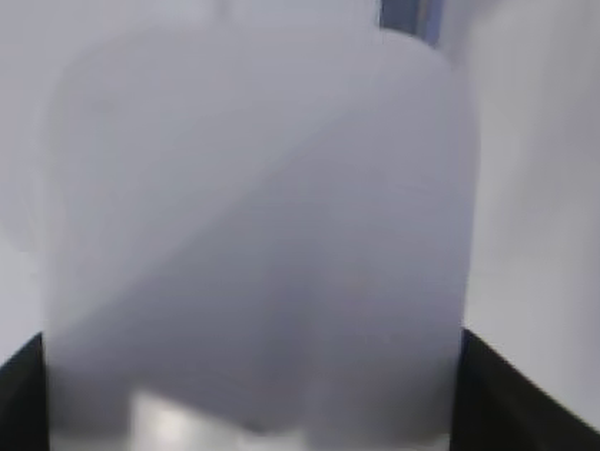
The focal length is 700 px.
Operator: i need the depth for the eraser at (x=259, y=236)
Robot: about 10.1 centimetres
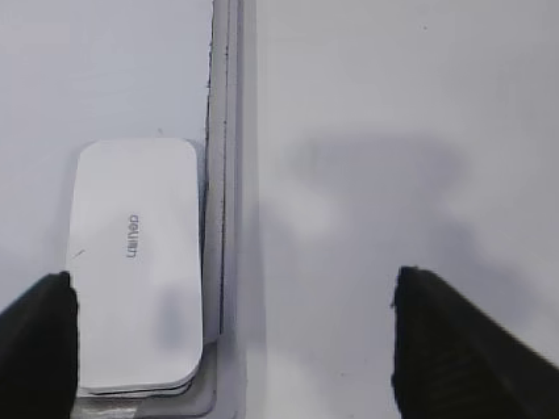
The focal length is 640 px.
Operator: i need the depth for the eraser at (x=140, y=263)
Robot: about 28.9 centimetres
